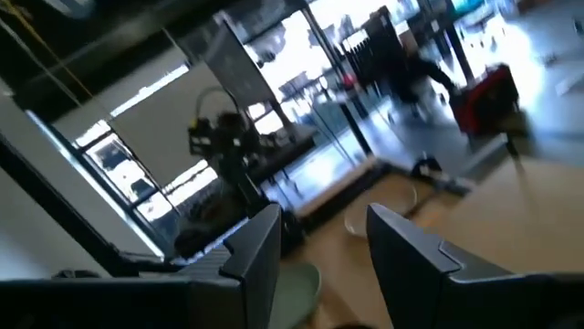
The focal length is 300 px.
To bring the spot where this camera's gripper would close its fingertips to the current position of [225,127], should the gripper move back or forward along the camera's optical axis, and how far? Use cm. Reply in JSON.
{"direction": "forward", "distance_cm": 52.7}

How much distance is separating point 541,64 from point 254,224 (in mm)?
3684

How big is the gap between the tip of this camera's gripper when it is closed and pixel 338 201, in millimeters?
767

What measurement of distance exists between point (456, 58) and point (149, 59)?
3053 millimetres

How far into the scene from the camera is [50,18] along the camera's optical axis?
102.30 inches

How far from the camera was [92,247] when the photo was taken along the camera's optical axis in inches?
27.05

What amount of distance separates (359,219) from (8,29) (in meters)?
3.440

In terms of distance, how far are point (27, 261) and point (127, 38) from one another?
2050 mm

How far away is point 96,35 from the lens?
2700 millimetres

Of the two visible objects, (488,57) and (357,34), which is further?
(488,57)

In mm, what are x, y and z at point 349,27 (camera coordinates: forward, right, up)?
(3061, 553, 1428)

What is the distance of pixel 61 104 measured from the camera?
2733 millimetres

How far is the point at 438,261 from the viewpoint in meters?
0.063

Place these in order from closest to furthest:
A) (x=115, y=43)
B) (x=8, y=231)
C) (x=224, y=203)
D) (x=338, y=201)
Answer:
(x=338, y=201) < (x=224, y=203) < (x=8, y=231) < (x=115, y=43)

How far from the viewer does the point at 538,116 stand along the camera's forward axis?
2.144 meters

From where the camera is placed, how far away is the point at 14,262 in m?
2.162

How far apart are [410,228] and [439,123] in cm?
308.3

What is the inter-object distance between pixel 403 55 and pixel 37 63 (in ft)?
10.894

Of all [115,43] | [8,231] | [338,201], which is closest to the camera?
[338,201]

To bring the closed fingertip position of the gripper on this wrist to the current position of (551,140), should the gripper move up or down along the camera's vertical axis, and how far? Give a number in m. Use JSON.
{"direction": "up", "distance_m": 0.180}

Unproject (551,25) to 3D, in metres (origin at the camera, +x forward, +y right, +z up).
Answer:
(3.155, 2.742, 1.509)

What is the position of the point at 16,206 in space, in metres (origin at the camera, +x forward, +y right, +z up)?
(2.326, -2.226, -0.323)

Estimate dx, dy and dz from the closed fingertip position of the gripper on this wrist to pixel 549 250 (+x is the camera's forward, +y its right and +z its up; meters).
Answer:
(0.308, 0.351, -0.103)

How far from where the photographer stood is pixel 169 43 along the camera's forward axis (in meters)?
2.855

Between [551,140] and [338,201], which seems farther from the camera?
[551,140]

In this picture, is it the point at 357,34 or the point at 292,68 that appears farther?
the point at 292,68

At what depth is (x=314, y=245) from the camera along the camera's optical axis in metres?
0.771
